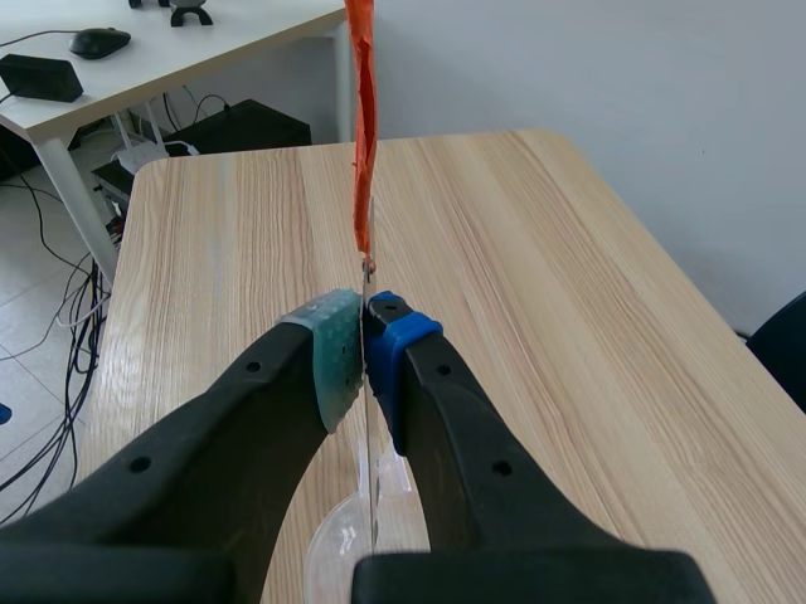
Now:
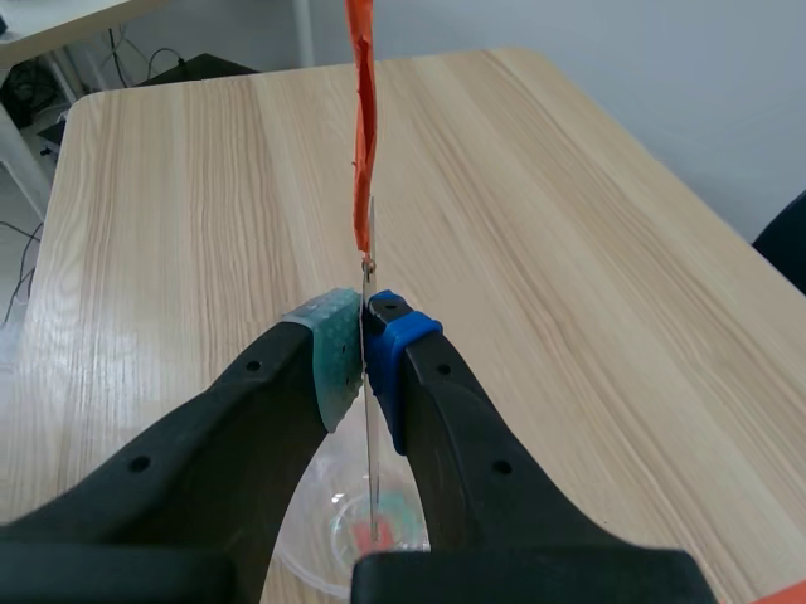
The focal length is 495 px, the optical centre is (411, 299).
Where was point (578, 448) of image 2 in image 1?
hidden
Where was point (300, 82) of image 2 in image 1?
[341, 157]
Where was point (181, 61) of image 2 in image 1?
[227, 106]
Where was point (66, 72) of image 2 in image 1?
[121, 114]
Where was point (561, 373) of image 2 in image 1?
[562, 464]
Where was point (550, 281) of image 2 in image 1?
[559, 372]
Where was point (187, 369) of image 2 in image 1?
hidden
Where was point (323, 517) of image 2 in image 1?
[346, 587]
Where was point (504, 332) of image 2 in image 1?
[514, 421]
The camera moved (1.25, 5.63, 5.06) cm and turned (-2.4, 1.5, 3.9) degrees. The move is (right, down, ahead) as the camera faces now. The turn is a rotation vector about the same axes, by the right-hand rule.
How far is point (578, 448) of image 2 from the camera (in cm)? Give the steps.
In image 1: hidden, so can't triangulate
Depth: about 32.8 cm
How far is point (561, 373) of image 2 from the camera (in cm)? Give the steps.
In image 1: (562, 464)
Lens distortion: small
With the camera's turn undone = (562, 464) rotated by (2.4, -1.5, -3.9) degrees = (556, 430)
Shift in y = 430 - 373 = 57 px
Pixels from centre = 430 - 299 = 131 px
Depth = (focal length * move down - pixels from centre * move ahead) / shift = (495 * 5.63 - 131 * 5.06) / 57 = (2786.85 - 662.86) / 57 = 2123.99 / 57 = 37.3 cm
